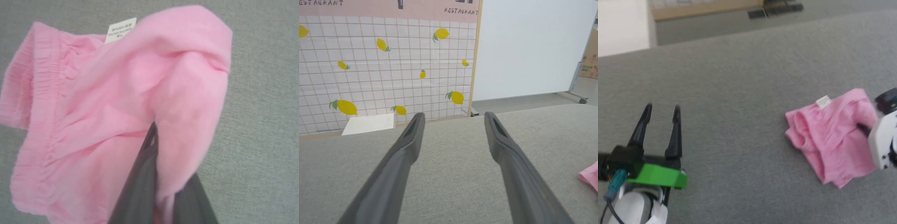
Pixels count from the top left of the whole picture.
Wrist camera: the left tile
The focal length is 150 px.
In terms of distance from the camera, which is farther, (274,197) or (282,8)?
(282,8)

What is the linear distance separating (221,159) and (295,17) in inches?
7.70

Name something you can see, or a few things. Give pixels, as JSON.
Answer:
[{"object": "garment", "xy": [176, 103]}]

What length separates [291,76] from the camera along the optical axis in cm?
15.6

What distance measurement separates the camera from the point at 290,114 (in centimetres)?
15.2

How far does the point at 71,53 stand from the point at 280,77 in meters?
0.224

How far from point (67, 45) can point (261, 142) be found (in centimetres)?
22.5

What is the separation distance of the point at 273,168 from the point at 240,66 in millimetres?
111

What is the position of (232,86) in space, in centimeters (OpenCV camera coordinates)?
(8.7, -2.6, 15.6)

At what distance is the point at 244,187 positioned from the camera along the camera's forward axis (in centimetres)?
14.4

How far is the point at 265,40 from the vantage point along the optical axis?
0.164m

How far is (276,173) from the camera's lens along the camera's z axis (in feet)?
0.486

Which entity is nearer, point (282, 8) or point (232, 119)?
point (232, 119)

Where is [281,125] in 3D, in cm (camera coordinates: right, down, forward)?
(13.6, 1.4, 15.0)

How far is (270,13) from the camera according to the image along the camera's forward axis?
6.73 inches

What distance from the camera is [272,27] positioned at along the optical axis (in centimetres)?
16.7

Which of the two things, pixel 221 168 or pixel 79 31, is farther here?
pixel 79 31

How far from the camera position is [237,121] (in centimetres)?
14.6
